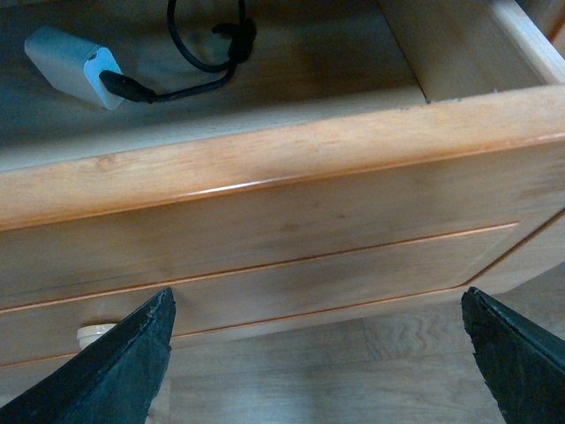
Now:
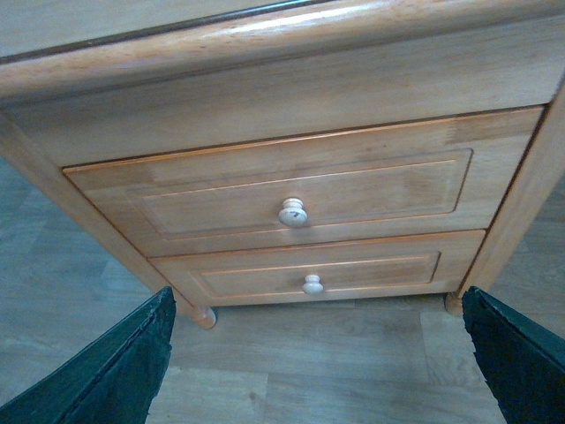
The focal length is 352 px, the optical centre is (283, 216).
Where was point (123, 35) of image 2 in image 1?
out of view
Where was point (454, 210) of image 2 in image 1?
hidden
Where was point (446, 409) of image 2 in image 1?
[390, 388]
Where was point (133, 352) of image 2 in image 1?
on the gripper
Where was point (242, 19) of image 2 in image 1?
out of view
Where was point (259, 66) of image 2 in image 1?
out of view
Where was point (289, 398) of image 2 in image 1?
[200, 408]
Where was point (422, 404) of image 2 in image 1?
[363, 386]
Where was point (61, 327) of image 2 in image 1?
out of view
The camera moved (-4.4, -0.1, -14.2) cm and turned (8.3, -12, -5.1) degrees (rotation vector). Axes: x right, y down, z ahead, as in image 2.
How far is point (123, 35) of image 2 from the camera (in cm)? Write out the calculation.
Same point in image 1: out of view, so can't triangulate
Depth by eye ≈ 19.5 cm
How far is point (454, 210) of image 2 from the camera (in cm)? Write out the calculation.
Same point in image 1: hidden, so can't triangulate
Depth by eye ≈ 32.0 cm
